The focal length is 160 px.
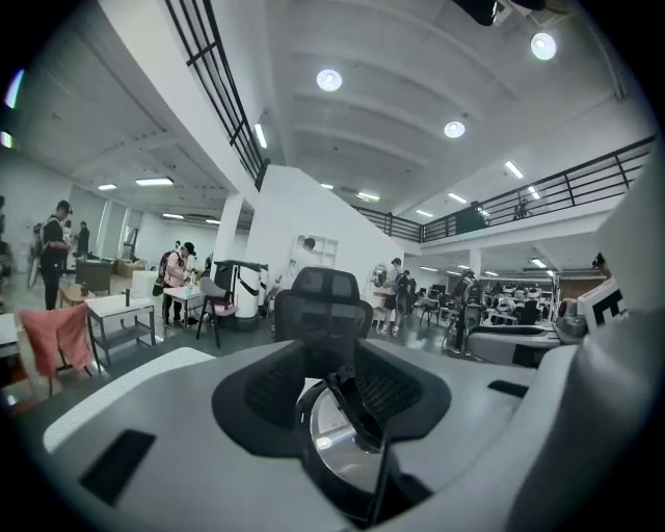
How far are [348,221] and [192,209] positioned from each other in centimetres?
529.7

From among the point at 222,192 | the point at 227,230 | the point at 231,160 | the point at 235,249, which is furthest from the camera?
the point at 235,249

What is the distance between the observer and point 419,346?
264.6 centimetres

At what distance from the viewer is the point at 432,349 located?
2.56 m

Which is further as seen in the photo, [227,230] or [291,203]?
[291,203]

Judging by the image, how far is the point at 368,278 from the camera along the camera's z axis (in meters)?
3.89

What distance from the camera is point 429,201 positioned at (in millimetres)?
5743

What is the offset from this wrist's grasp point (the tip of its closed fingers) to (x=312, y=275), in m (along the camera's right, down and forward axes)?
(-0.104, 0.017, 0.719)

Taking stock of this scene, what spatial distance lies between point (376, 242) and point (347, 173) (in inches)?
162.00

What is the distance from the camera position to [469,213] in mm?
4054

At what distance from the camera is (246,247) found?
3.54 metres

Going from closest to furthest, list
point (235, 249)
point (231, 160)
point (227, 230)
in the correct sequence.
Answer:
point (231, 160)
point (227, 230)
point (235, 249)

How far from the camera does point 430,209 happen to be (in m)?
5.90

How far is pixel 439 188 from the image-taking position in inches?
206.95

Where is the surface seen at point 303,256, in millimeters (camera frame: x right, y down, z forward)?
(-607, -150, 3595)

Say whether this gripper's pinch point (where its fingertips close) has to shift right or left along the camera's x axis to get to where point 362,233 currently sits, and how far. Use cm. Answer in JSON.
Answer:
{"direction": "right", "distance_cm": 82.1}

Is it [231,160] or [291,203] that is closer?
[231,160]

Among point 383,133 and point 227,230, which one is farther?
point 383,133

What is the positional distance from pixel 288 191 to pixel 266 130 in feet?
8.26

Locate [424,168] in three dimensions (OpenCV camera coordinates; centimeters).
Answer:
(396.2, -395.2, 546.3)

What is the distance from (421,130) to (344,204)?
400.4cm

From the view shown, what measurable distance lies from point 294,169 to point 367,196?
12.108ft

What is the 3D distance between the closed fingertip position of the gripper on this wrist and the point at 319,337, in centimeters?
73.1

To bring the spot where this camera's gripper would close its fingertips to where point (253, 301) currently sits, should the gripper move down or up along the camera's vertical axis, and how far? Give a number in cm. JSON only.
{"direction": "down", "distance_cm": 62.0}

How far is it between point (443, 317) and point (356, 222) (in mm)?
4063

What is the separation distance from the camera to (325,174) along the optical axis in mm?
6462

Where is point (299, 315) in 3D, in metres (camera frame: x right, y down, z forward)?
(-0.158, 0.274, 0.785)
